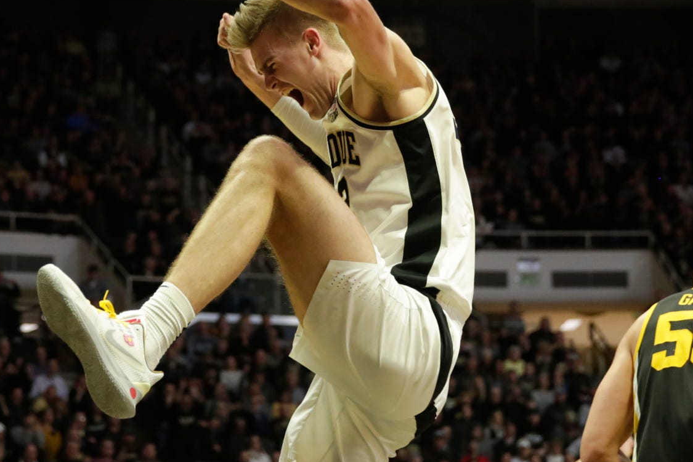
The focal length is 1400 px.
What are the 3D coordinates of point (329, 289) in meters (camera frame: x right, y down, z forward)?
(-0.05, 0.17, 4.09)

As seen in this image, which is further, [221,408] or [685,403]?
[221,408]

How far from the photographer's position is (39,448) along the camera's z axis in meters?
16.4

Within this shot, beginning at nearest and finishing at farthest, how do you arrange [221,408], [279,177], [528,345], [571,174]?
1. [279,177]
2. [221,408]
3. [528,345]
4. [571,174]

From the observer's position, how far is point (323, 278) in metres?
4.11

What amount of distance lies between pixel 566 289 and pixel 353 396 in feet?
73.6

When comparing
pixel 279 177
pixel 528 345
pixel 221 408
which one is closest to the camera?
pixel 279 177

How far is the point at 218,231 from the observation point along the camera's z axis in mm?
4051

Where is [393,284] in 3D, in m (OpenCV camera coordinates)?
(0.14, 0.16, 4.19)

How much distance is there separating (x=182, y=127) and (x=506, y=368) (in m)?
9.17

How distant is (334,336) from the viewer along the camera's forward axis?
4.14m

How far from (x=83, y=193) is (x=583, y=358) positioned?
9183 mm

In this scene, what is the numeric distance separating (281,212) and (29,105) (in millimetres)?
22042

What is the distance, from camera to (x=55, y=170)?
2392 cm

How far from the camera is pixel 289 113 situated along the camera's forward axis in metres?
4.93

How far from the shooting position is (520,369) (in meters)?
21.1

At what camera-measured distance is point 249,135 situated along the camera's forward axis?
2701 centimetres

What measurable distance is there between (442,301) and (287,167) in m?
0.69

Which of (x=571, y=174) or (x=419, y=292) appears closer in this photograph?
(x=419, y=292)

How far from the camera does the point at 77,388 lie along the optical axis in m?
17.7

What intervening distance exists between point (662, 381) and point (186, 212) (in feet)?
64.4

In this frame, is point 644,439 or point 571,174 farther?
point 571,174

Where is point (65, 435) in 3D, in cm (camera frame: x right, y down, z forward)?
(-341, 249, 1678)
